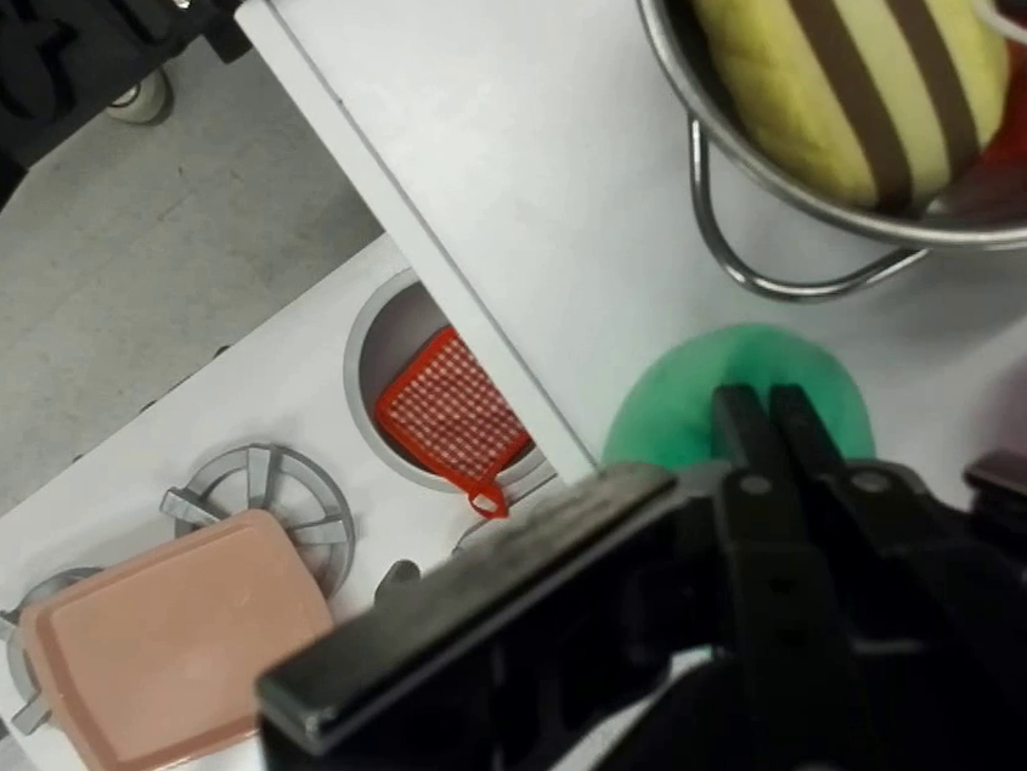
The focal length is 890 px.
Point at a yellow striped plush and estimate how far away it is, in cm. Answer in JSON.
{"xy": [859, 56], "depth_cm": 16.0}
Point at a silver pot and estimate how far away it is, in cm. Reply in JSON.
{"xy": [1010, 208], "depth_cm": 16.8}
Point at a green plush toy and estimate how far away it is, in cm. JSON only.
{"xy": [762, 358], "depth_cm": 18.0}
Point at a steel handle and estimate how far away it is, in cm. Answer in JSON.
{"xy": [870, 275], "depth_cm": 19.7}
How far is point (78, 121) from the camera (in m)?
0.37
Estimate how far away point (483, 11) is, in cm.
21.6
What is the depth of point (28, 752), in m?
0.68
